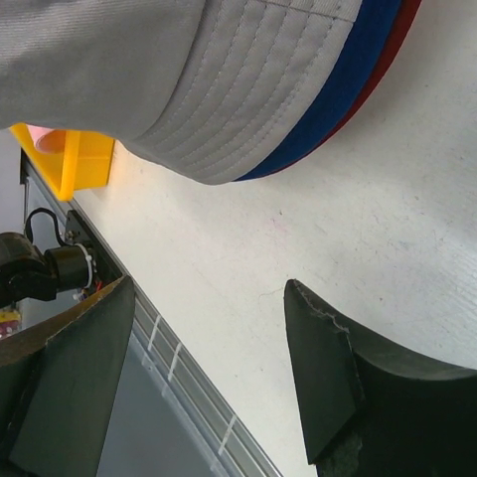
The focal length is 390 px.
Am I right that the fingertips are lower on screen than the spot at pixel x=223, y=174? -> Yes.
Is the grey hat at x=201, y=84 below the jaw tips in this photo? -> No.
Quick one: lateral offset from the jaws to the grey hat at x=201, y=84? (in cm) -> Roughly 0.3 centimetres left for the grey hat at x=201, y=84.
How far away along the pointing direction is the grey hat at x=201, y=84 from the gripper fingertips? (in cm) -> Around 5.4 centimetres to go.
